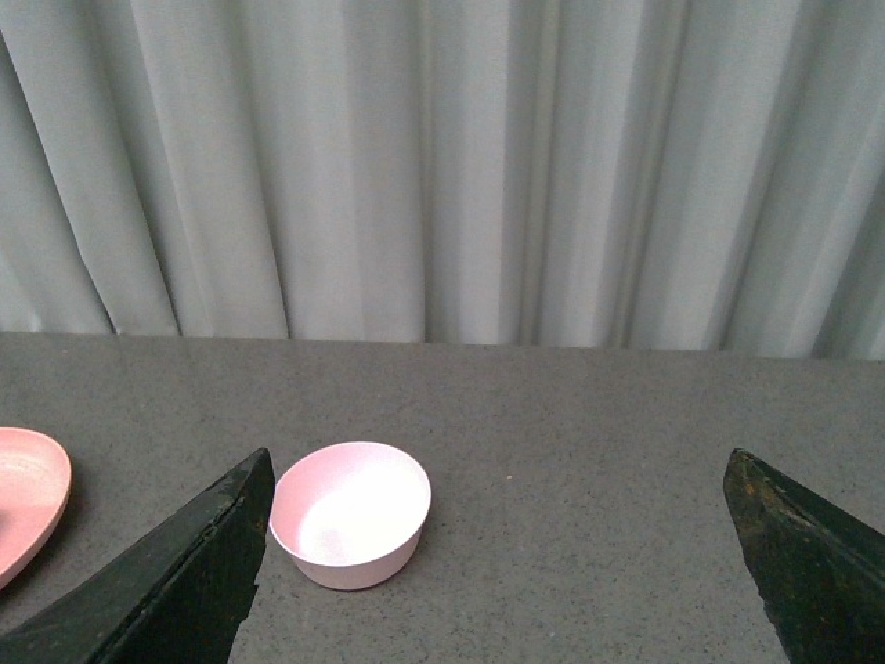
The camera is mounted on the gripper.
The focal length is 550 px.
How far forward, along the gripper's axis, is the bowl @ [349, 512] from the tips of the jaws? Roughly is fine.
Estimated 0.25 m.
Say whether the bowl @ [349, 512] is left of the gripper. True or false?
True
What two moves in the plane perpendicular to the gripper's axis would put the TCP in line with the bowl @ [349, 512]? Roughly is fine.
You'd move 0.09 m left and 0.29 m down.
